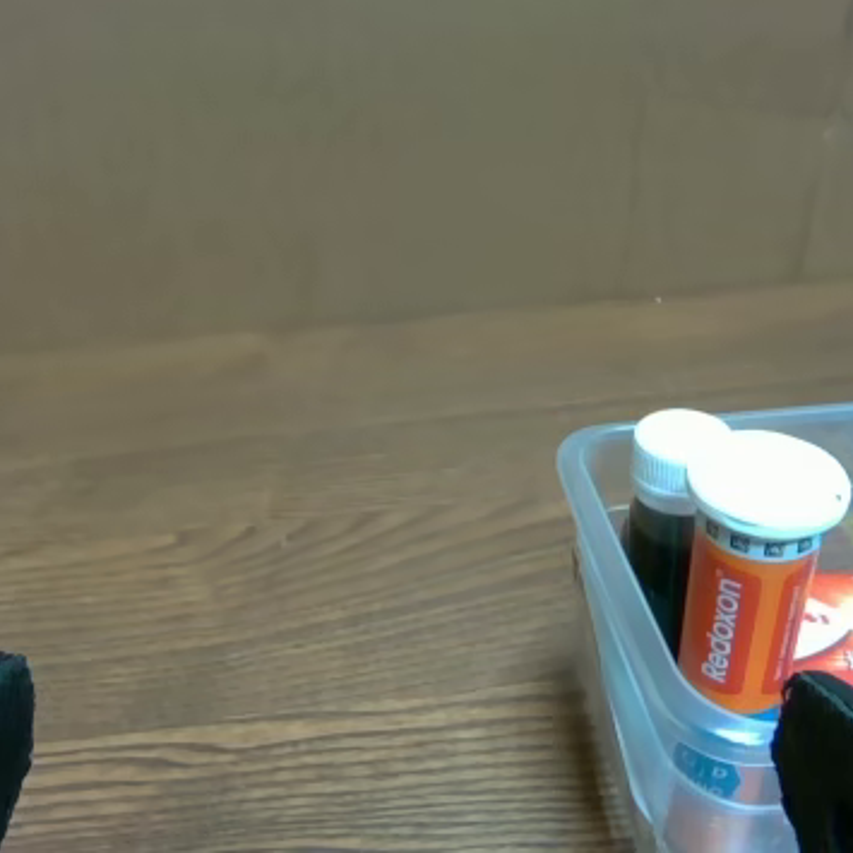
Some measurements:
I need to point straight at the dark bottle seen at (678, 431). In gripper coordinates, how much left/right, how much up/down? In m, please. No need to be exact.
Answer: Move the gripper 0.08 meters right and 0.03 meters down.
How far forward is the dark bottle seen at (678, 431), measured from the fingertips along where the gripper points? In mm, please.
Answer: Approx. 140 millimeters.
